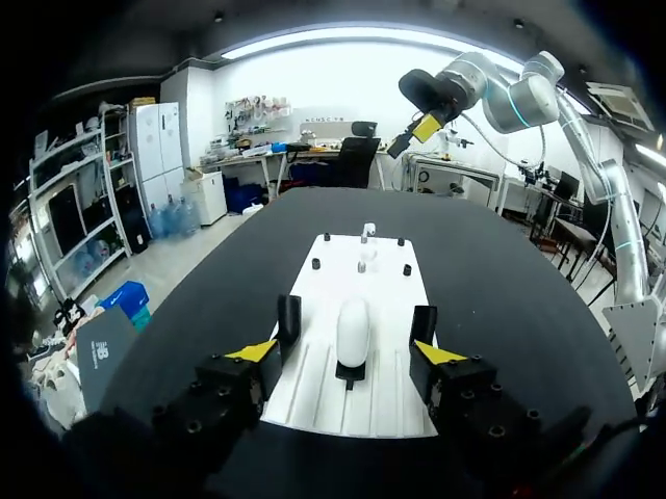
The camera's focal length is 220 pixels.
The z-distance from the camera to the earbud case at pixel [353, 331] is 0.15m.
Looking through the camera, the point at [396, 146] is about 0.33m away.
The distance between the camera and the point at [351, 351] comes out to 0.14m.
